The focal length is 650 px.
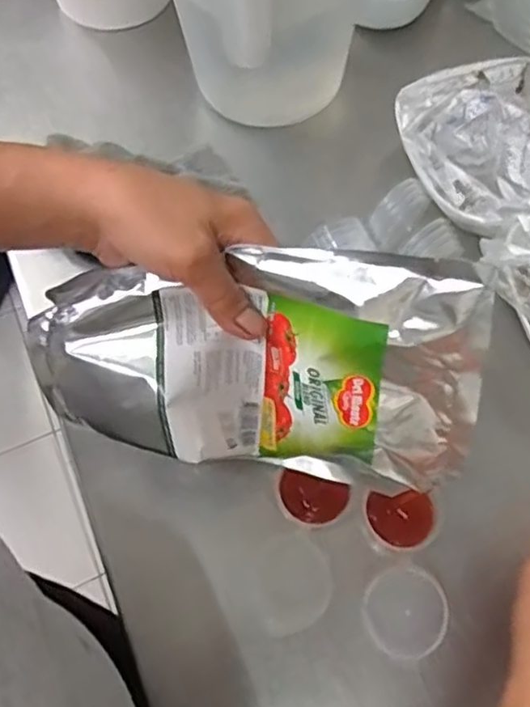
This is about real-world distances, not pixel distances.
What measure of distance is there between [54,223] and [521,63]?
40.0cm

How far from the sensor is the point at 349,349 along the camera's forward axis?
322mm

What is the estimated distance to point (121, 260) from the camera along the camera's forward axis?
350mm

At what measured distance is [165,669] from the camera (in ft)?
1.532

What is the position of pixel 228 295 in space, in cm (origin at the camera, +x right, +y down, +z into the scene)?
(-1.8, -3.1, 33.6)

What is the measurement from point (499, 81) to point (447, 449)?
0.337 meters

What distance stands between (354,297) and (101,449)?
0.719 feet

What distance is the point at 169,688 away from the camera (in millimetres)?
468

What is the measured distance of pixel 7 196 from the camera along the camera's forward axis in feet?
1.056

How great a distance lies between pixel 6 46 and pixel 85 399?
419 mm

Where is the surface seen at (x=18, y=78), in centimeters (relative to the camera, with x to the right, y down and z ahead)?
(-22.4, -25.3, 59.3)

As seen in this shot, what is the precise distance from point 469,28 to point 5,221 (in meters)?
0.518

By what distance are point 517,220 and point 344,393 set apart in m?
0.225

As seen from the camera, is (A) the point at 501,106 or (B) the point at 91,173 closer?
(B) the point at 91,173

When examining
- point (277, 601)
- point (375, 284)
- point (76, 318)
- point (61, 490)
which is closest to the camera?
point (375, 284)

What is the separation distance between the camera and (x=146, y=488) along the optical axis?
45.1cm

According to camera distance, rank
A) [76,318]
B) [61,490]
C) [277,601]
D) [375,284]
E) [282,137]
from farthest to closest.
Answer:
[61,490] → [282,137] → [277,601] → [76,318] → [375,284]

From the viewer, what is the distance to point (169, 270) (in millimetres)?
316

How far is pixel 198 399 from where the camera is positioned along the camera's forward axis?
1.191 ft

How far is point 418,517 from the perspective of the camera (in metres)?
0.410

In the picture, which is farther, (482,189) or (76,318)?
(482,189)

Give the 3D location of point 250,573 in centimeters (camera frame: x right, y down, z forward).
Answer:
(-0.8, 14.2, 43.1)

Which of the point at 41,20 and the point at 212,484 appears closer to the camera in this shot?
the point at 212,484
